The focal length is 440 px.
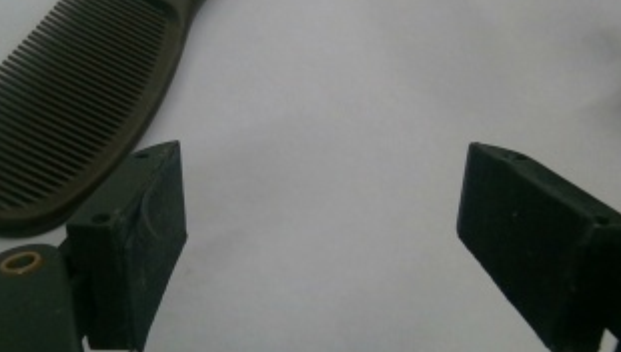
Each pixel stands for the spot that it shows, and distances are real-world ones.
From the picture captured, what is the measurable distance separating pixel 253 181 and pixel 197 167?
2.2 cm

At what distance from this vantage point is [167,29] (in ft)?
0.551

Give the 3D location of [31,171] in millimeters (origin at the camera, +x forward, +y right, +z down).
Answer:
(127, -86, -2)

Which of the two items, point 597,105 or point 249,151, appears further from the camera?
point 597,105

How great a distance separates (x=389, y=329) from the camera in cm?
16.8

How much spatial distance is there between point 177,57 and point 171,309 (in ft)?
0.307

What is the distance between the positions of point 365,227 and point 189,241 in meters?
0.074

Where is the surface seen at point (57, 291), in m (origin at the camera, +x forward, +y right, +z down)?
(0.058, -0.035, 0.016)

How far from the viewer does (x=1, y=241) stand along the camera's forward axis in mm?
119

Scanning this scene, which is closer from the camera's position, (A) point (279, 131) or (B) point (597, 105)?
(A) point (279, 131)

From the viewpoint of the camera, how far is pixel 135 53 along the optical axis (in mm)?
158

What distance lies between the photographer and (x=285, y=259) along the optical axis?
0.526 ft

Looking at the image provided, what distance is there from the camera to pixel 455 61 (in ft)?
0.868

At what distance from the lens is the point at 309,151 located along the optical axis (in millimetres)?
186

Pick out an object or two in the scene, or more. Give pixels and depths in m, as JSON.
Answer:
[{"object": "comb", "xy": [45, 127], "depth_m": 0.135}]

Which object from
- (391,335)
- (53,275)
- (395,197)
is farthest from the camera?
(395,197)

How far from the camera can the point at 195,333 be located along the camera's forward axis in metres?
0.135

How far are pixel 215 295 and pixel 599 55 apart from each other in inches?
14.22
